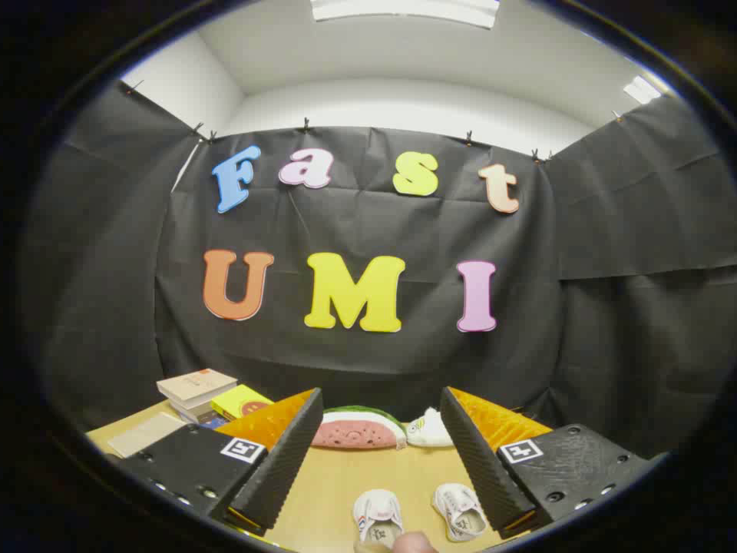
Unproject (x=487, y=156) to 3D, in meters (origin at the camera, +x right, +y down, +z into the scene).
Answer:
(0.554, -0.669, 0.949)

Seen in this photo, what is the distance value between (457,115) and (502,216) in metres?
0.722

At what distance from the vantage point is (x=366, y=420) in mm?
537

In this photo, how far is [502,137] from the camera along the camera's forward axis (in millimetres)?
962

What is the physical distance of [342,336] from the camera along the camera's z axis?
2.789ft

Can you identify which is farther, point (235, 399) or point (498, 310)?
point (498, 310)

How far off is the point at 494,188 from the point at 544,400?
1.142m

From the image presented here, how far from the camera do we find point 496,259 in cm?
87.2

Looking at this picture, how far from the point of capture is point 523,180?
91.9 cm

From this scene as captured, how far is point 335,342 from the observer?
2.772 ft

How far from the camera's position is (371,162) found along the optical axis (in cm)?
93.9

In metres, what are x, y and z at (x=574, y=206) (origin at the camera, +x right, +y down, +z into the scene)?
(0.897, -0.364, 0.761)

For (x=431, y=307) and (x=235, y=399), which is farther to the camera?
(x=431, y=307)

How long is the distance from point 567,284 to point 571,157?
2.335 ft

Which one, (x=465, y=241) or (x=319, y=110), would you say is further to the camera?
(x=319, y=110)

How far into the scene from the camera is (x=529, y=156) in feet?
3.038

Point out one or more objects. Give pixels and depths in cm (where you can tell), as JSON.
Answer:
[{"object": "watermelon-slice toy", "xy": [361, 430], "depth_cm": 51.8}, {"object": "wooden table", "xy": [345, 491]}]

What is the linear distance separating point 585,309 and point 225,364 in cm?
148.2
